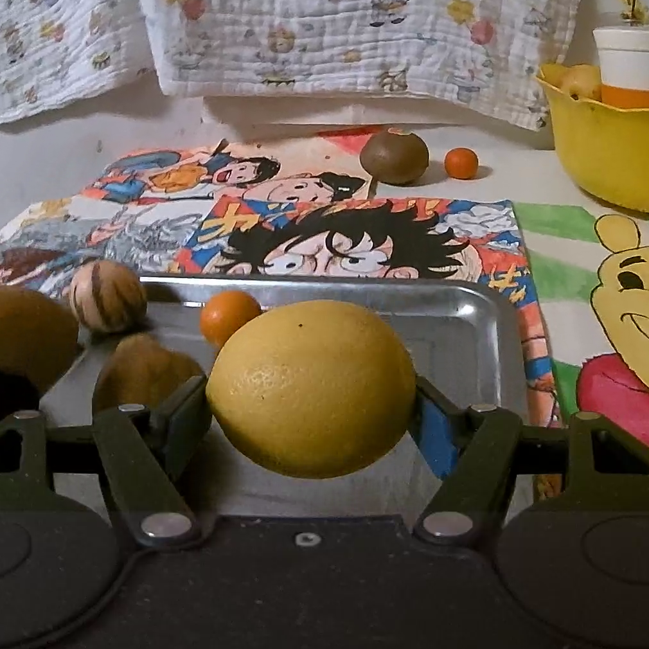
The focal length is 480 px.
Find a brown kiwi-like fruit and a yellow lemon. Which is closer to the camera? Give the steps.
Brown kiwi-like fruit: at (393, 157), depth ≈ 43.3 cm
Yellow lemon: at (311, 389), depth ≈ 11.1 cm
Comparison: 11.1 < 43.3
Closer: yellow lemon
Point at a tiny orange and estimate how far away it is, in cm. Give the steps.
Position in the image: (229, 310)
Endpoints: (202, 334), (248, 295)
Size in the image = sqrt((248 - 202)^2 + (334 - 295)^2) = 60 px
True size ≈ 3.4 cm
Distance from the camera = focal length * true size / size in the image = 480 * 3.4 / 60 = 27.2 cm
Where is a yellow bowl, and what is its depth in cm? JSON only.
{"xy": [640, 159], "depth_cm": 29.4}
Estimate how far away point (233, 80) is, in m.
0.496
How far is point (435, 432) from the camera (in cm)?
10.7
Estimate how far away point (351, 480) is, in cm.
18.4
